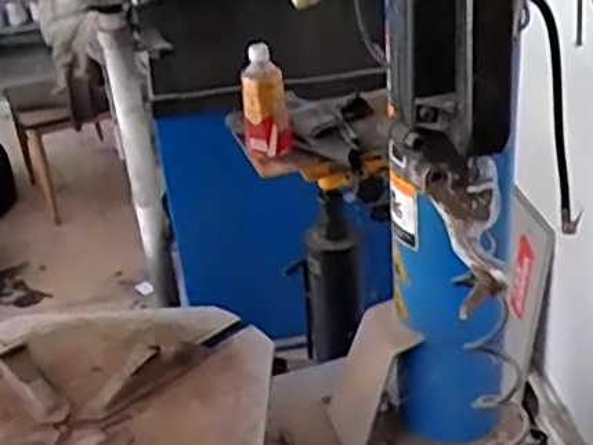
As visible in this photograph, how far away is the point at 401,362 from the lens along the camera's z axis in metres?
1.183

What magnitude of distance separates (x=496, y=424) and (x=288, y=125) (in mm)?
563

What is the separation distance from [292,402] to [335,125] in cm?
44.6

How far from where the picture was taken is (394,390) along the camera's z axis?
121.6 cm

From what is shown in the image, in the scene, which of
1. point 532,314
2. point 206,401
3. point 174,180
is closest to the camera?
point 206,401

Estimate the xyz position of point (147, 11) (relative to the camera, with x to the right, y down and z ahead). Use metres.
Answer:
(-0.282, -0.398, 1.578)

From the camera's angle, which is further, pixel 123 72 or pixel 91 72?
pixel 91 72

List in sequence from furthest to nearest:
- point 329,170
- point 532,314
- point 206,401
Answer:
point 532,314 > point 329,170 > point 206,401

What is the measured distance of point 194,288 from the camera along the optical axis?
81.70 inches

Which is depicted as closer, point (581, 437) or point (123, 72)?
point (581, 437)

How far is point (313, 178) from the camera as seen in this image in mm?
1415

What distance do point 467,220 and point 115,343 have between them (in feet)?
2.607

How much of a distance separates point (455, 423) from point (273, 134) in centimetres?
51.9

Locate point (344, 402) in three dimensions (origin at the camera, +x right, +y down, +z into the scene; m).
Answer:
(0.071, 0.265, 1.224)

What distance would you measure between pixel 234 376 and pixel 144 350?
13.1 centimetres

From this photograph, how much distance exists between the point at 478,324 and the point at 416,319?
8.6 cm

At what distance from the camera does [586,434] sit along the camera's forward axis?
1.512 m

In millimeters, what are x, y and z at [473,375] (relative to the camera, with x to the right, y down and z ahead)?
(242, 209, 1140)

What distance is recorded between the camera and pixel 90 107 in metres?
2.382

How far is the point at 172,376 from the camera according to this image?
1.147m

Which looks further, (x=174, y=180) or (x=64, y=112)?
(x=64, y=112)

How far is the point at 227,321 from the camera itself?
4.034ft

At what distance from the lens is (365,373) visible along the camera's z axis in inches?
47.10
